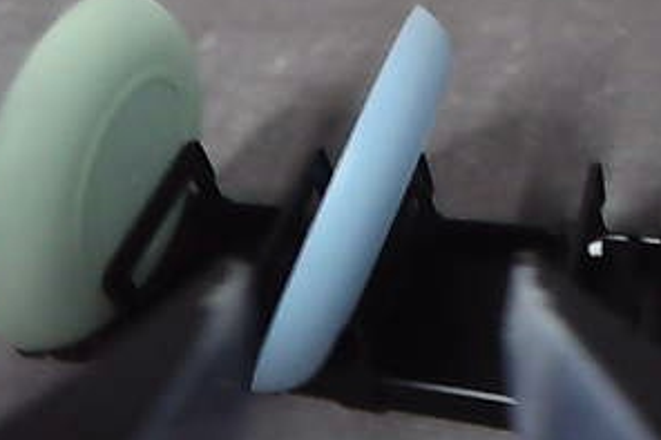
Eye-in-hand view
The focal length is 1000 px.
Along its longest axis, the blue plate seen at (360, 202) measures seven inches.
As far as I can tell, the blue plate seen at (360, 202) is sixteen inches from the camera.
